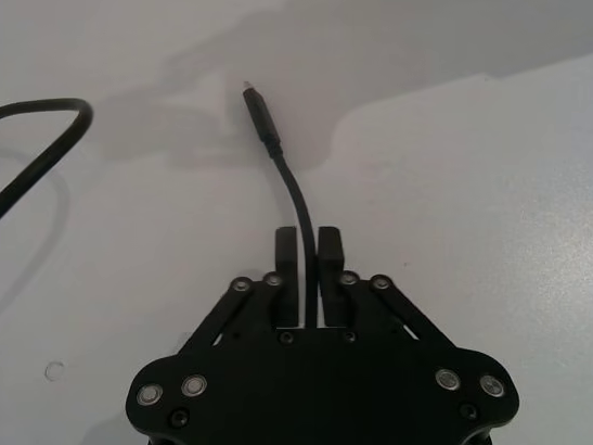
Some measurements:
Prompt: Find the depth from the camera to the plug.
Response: I'd estimate 20.5 cm.

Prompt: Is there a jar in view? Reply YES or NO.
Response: NO

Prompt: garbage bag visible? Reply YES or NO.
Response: NO

